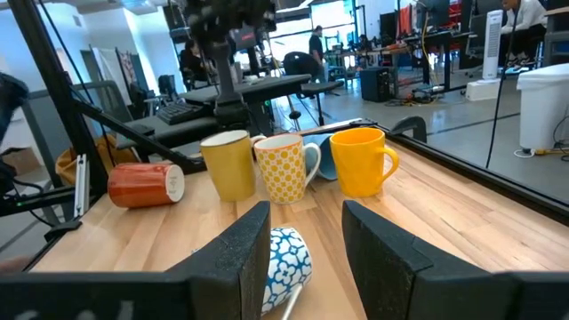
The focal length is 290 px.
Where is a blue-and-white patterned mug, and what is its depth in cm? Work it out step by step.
Pixel: (289, 276)
Opposite edges: (285, 299), (294, 229)
Apparent size = √((294 − 285)² + (299 − 229)²) = 71 px
Actual size ≈ 6.9 cm
Distance from the camera = focal length × actual size / apparent size = 290 × 6.9 / 71 = 28.2 cm
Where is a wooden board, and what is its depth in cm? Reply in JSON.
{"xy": [468, 220], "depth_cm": 37.5}
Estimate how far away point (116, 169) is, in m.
0.585
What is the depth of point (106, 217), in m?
0.586
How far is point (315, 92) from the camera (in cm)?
269.3
